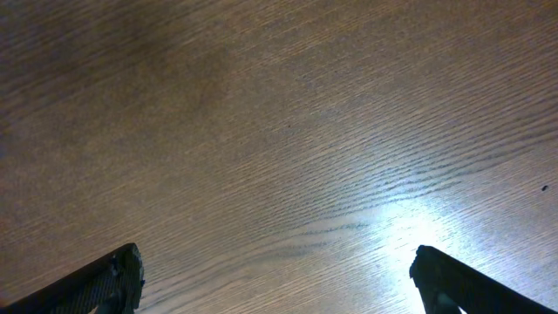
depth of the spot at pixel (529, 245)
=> 225 mm, roughly.
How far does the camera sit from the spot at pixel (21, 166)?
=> Roughly 188 mm.
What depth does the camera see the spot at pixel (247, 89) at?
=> Maybe 188 mm.
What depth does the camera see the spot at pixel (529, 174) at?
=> That's 212 mm.
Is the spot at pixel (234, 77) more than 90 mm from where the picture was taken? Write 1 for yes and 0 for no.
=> 1
